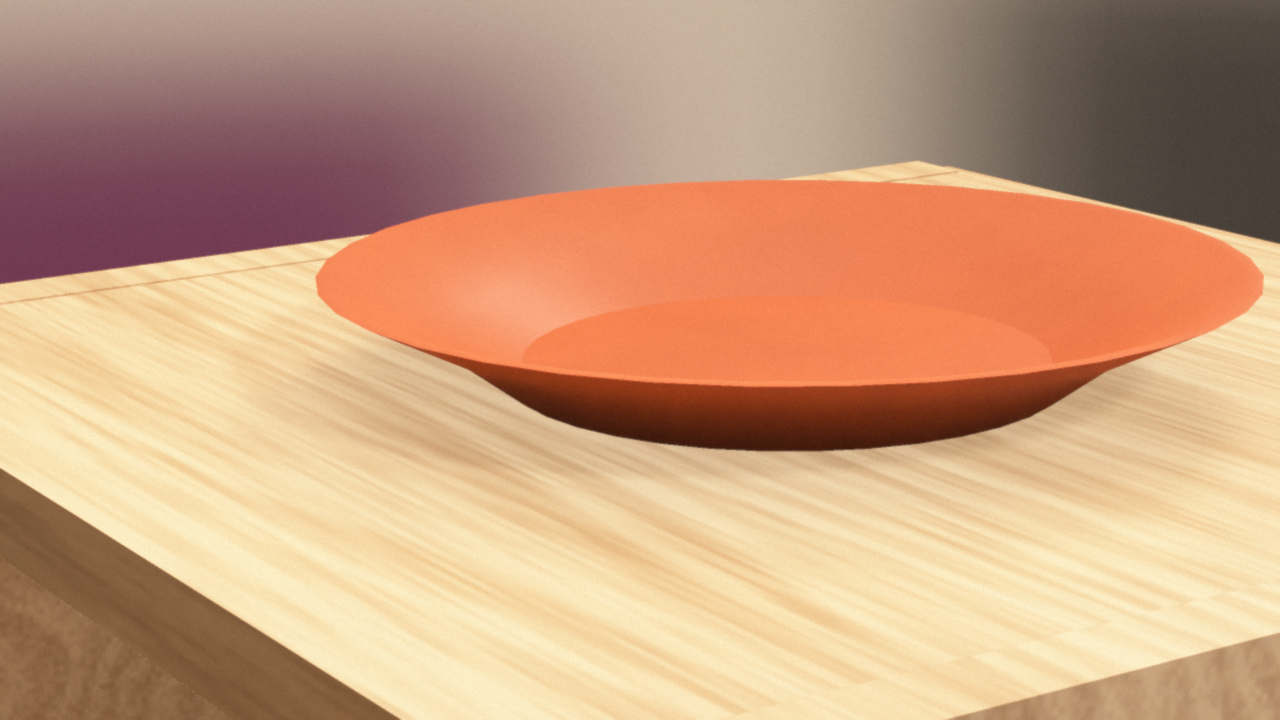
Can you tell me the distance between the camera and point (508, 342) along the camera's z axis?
0.581 metres

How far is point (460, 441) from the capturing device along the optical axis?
1.746 ft

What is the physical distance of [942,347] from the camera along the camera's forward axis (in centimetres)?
57.9

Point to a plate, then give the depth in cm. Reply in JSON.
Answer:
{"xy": [789, 305], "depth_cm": 61.5}

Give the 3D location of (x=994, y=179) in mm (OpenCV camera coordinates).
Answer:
(92, -47, 770)

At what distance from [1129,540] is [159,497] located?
0.161 meters

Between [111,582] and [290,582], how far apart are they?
0.041 metres

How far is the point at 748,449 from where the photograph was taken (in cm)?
52.3

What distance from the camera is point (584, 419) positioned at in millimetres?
531

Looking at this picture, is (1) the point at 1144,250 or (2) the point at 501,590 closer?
(2) the point at 501,590

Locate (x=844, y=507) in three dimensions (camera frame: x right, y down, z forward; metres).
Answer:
(0.034, 0.024, 0.491)

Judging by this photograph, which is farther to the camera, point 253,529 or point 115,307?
point 115,307

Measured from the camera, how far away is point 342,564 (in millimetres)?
464

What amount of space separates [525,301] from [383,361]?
0.109ft

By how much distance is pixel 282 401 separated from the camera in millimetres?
560

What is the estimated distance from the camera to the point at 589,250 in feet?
2.063

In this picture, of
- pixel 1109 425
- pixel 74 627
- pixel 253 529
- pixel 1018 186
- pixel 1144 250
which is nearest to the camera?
pixel 253 529

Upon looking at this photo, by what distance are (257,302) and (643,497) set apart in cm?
17.0
